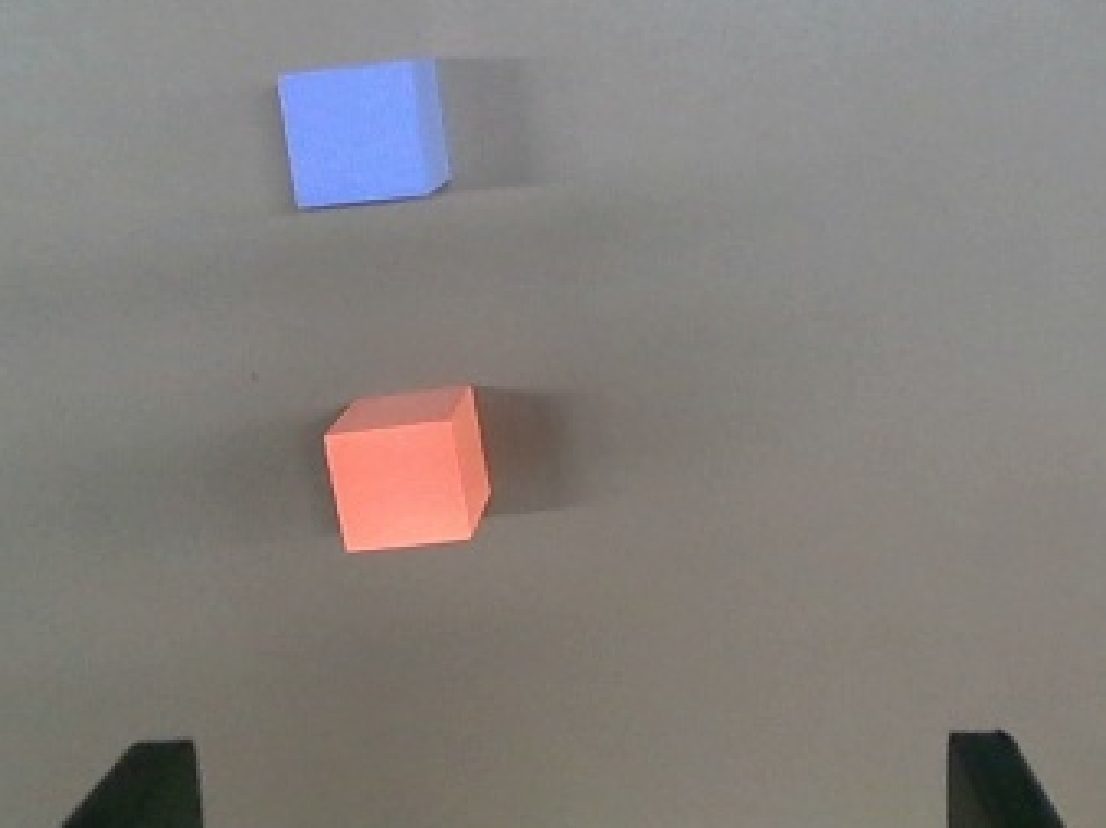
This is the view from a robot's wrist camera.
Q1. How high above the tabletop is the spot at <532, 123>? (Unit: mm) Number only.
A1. 0

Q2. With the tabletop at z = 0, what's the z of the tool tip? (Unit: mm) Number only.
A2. 470

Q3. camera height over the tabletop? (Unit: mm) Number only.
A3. 616

